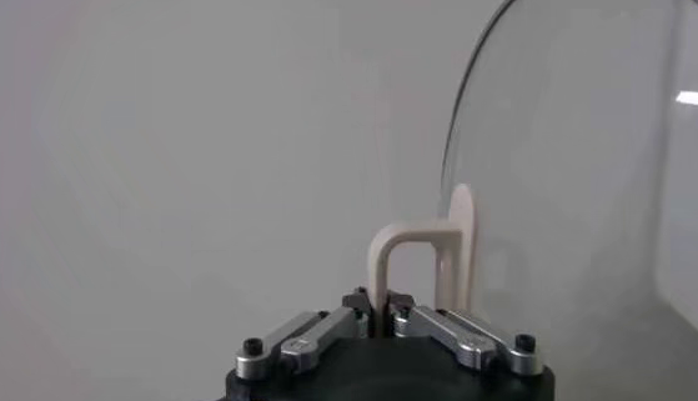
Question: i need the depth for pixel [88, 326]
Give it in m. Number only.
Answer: 0.758

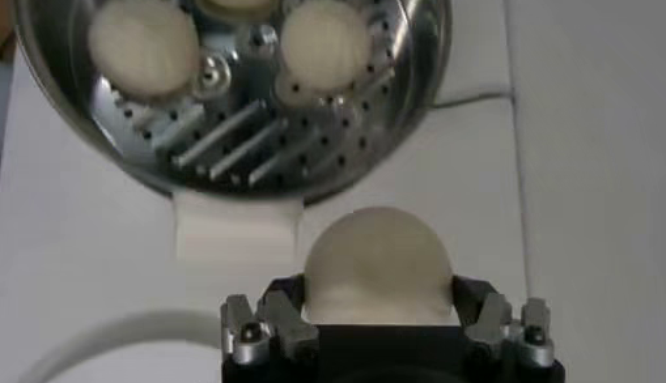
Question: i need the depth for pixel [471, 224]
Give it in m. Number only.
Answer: 0.530

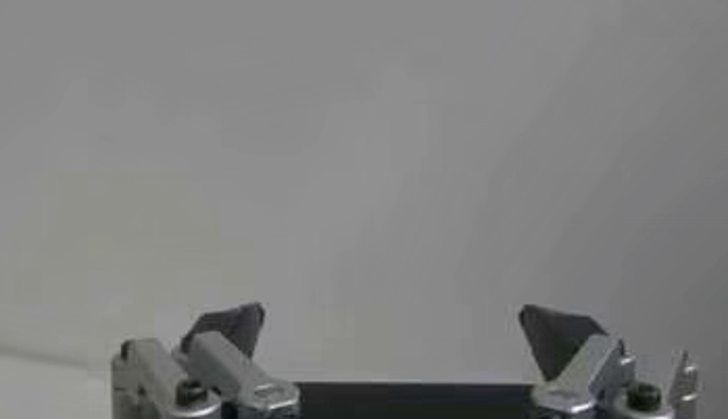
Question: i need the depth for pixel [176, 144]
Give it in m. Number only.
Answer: 0.541

